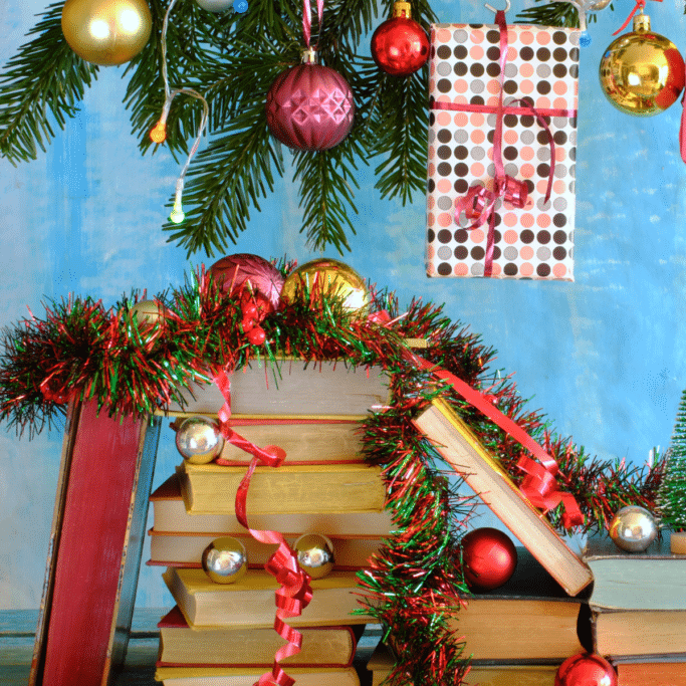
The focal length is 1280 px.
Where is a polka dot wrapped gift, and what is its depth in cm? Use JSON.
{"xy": [502, 152], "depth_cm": 92.0}
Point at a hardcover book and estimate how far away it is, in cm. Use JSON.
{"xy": [279, 522], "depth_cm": 83.0}
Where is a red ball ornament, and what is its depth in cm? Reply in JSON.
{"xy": [310, 105], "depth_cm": 88.1}
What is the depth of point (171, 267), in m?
1.218
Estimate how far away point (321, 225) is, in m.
0.989
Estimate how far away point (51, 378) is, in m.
0.793
